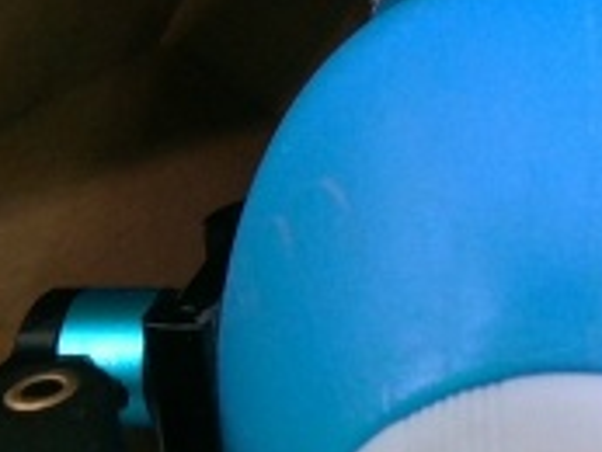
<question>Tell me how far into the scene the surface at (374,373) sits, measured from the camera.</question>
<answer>That's 66 millimetres.</answer>
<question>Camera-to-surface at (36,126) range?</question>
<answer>About 150 millimetres from the camera.</answer>
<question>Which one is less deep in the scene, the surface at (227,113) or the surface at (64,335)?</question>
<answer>The surface at (64,335) sits closer.</answer>
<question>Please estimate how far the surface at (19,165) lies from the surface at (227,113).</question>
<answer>I get 85 millimetres.</answer>
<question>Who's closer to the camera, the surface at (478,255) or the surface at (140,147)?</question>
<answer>The nearer one is the surface at (478,255).</answer>
